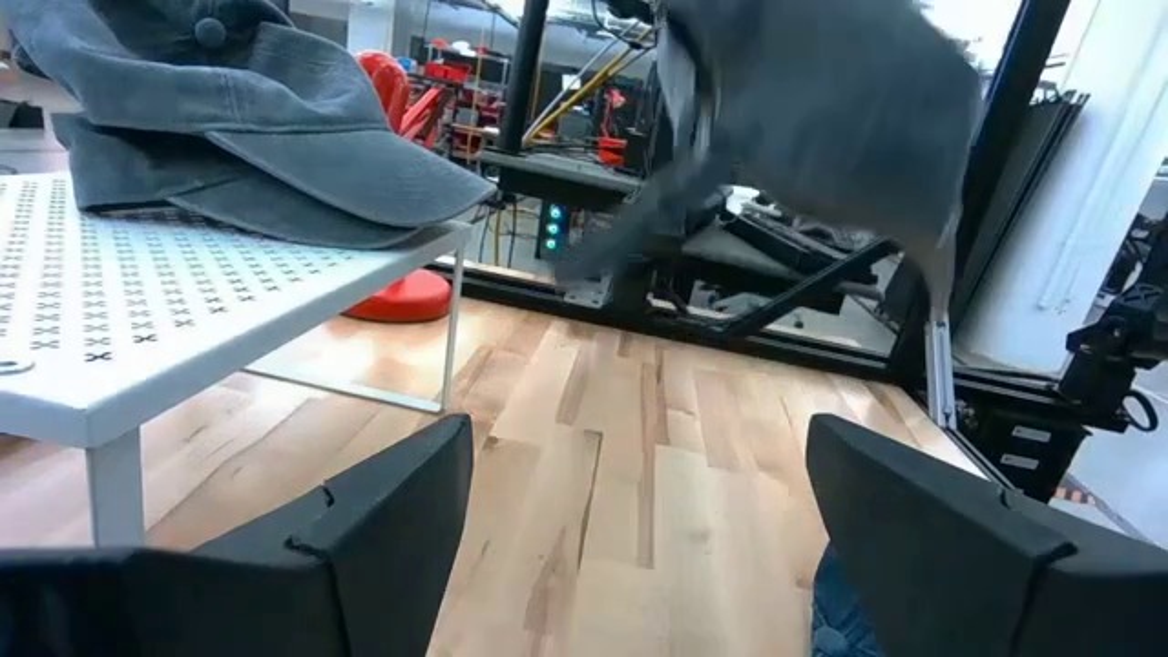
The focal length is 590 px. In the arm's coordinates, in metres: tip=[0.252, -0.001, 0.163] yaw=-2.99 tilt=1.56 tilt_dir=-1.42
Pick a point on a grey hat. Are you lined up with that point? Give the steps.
Grey hat: at (152, 42)
Going straight down, the gripper lands: below the picture
Error right in the picture: about -0.259 m
Error up in the picture: about 0.256 m
Picture right, in the arm's axes = (cos(yaw), sin(yaw)) = (cos(-2.99), sin(-2.99)) = (-0.989, -0.151)
Picture up, in the arm's axes = (-sin(yaw), cos(yaw)) = (0.151, -0.989)
Move = error right * picture right + error up * picture up = -0.259 * (-0.989, -0.151) + 0.256 * (0.151, -0.989) = (0.295, -0.214) m
Target = tip + move = (0.252, -0.001) + (0.295, -0.214) = (0.547, -0.215) m
Length of the move = sqrt(0.295^2 + (-0.214)^2) = 0.364 m
Lined up (within 0.02 m)? 0.364 >= 0.02, so no
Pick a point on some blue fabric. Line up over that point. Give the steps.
Blue fabric: at (842, 630)
Going straight down, the gripper lands: below the picture
Error right in the picture: about 0.153 m
Error up in the picture: about 0.136 m
Picture right, in the arm's axes = (cos(yaw), sin(yaw)) = (cos(-2.99), sin(-2.99)) = (-0.989, -0.151)
Picture up, in the arm's axes = (-sin(yaw), cos(yaw)) = (0.151, -0.989)
Move = error right * picture right + error up * picture up = 0.153 * (-0.989, -0.151) + 0.136 * (0.151, -0.989) = (-0.131, -0.158) m
Target = tip + move = (0.252, -0.001) + (-0.131, -0.158) = (0.121, -0.159) m
Length of the move = sqrt((-0.131)^2 + (-0.158)^2) = 0.205 m
Lined up to begin with (within 0.02 m)? 0.205 >= 0.02, so no
